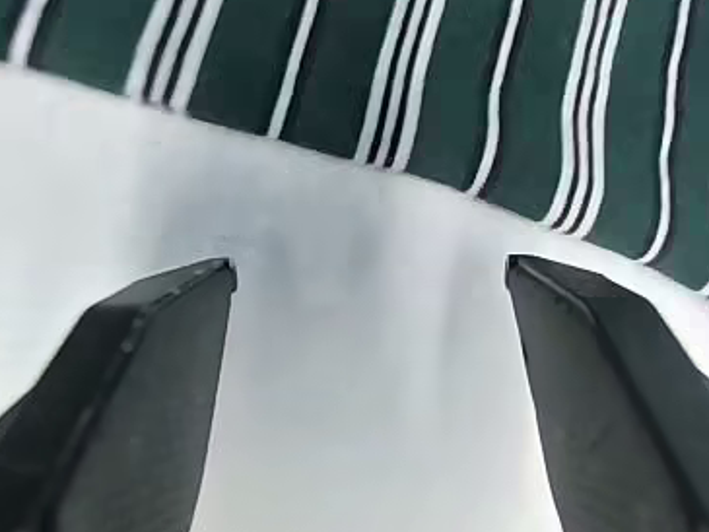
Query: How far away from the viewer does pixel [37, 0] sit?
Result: 11 cm
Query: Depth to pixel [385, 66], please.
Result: 13 cm
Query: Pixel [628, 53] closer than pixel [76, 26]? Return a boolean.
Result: false
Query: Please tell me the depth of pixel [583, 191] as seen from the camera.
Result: 14 cm
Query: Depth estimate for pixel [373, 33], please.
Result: 13 cm
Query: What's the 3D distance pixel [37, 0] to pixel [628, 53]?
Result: 13 cm
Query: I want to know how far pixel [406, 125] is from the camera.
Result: 13 cm
